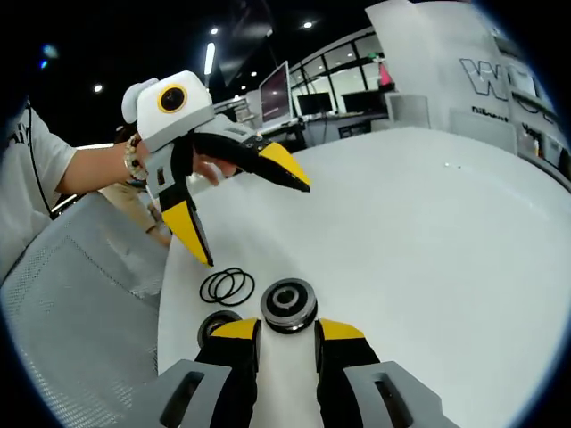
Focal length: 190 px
**Question:** Nearer to camera: the spot at pixel (416, 337), or the spot at pixel (395, 240)?
**Answer:** The spot at pixel (416, 337)

**Question:** Nearer to camera: the spot at pixel (410, 274), or the spot at pixel (377, 126)?
**Answer:** The spot at pixel (410, 274)

**Question:** Nearer to camera: the spot at pixel (381, 187), or the spot at pixel (217, 313)?
**Answer:** The spot at pixel (217, 313)

**Question:** For this image, determine the depth of the spot at pixel (419, 313). Report lengths in millimetres.
**Answer:** 106 millimetres

